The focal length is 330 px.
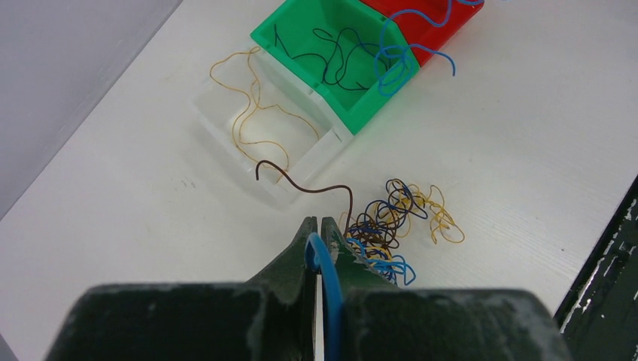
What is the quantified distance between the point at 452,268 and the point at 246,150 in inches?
11.98

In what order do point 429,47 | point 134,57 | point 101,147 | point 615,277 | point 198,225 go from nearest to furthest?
1. point 615,277
2. point 429,47
3. point 198,225
4. point 101,147
5. point 134,57

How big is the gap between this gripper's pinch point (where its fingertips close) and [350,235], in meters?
0.25

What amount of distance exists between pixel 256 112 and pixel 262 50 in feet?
0.31

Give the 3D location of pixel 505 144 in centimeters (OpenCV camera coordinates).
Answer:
(21.5, -4.4, 38.5)

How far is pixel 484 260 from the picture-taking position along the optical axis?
356mm

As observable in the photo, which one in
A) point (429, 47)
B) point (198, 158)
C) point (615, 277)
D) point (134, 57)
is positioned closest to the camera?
point (615, 277)

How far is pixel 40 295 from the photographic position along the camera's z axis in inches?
18.44

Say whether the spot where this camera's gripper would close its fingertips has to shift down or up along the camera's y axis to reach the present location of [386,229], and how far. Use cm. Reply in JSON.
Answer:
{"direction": "down", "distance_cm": 3.9}

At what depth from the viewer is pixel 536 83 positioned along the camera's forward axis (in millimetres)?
397

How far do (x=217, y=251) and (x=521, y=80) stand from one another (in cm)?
44.3

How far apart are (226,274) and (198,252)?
0.173ft

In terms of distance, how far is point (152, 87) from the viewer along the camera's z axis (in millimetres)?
532

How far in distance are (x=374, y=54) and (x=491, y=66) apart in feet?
0.50

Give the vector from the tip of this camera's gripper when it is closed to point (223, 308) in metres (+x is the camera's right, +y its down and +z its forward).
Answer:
(-0.008, -0.006, -0.117)

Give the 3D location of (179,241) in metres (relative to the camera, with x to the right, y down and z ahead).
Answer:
(-0.198, 0.083, 0.444)

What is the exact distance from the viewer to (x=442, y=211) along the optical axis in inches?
14.95

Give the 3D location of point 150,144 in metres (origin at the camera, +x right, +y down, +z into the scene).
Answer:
(-0.270, -0.058, 0.501)

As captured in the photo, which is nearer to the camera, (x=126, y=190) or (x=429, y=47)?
(x=429, y=47)

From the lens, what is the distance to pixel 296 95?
0.41m

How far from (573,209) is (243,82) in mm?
428

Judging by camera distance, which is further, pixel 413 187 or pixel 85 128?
pixel 85 128

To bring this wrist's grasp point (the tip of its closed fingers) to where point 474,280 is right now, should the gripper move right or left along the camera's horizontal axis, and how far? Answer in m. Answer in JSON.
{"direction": "right", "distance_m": 0.166}

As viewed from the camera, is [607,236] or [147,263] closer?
[607,236]

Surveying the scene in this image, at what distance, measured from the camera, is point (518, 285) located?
0.34 meters

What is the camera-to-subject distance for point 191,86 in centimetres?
51.5

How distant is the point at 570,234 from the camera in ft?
1.13
